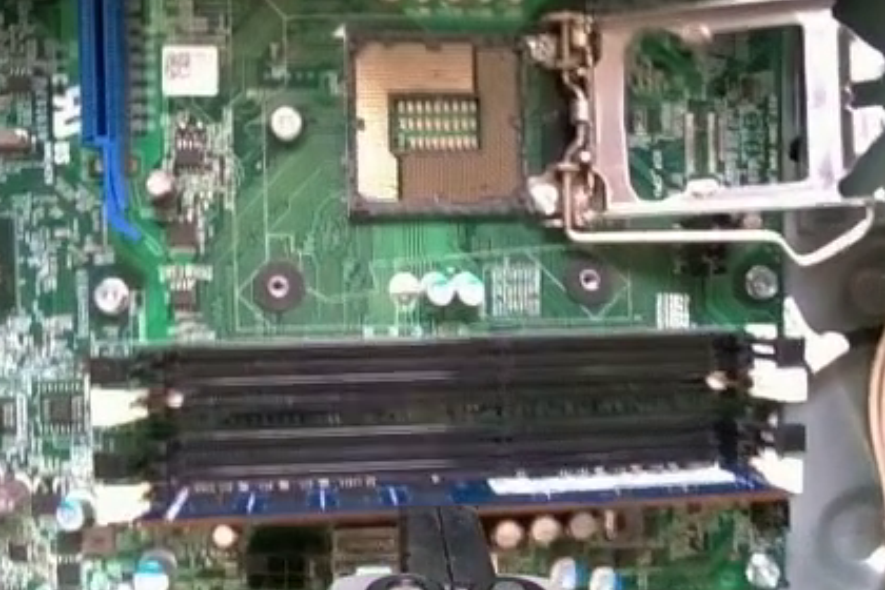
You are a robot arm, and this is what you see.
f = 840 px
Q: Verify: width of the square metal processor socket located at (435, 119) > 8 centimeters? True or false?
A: false
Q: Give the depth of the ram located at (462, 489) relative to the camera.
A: 19 centimeters
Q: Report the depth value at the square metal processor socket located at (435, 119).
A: 20 centimeters
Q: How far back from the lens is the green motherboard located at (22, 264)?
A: 19 centimeters
